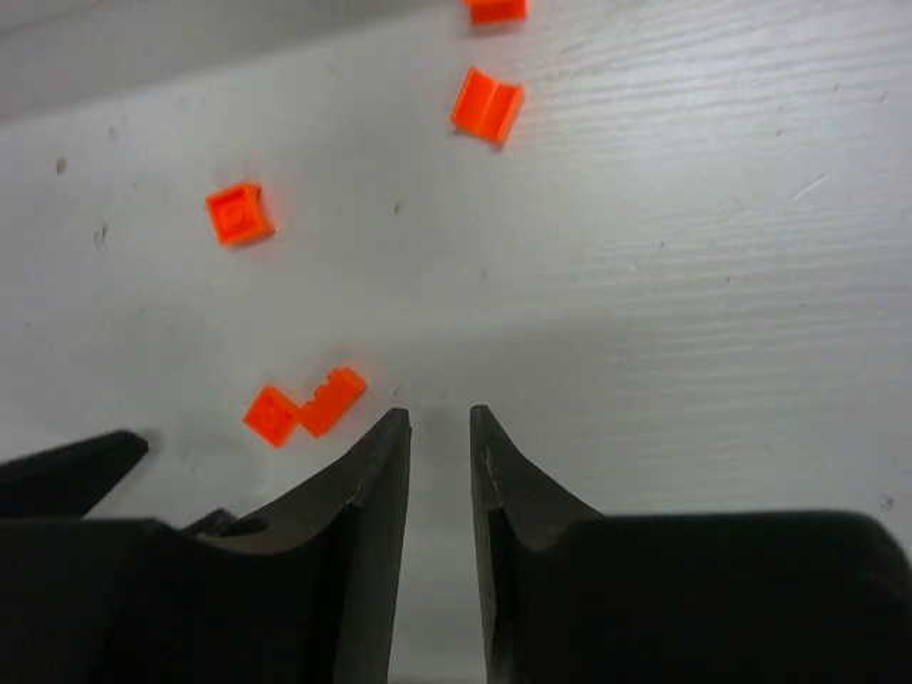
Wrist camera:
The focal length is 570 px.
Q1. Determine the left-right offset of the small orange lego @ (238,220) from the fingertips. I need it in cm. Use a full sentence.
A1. The left/right displacement of the small orange lego @ (238,220) relative to the tool tip is 6.3 centimetres left.

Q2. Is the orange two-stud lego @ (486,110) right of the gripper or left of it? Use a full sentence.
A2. In the photo, the orange two-stud lego @ (486,110) is found to the right of the gripper.

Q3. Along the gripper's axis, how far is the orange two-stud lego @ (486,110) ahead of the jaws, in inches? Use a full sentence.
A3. The approach-axis offset between the TCP and the orange two-stud lego @ (486,110) is 2.8 inches.

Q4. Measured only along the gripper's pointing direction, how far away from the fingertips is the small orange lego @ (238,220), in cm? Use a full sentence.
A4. The small orange lego @ (238,220) lies ahead of the gripper tips, along the gripper axis, by 6.2 centimetres.

